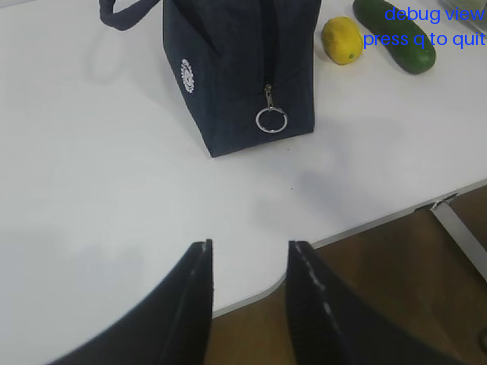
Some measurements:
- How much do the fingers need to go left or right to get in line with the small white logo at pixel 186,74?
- 70 mm to the left
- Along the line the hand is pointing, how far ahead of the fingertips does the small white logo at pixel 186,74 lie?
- 340 mm
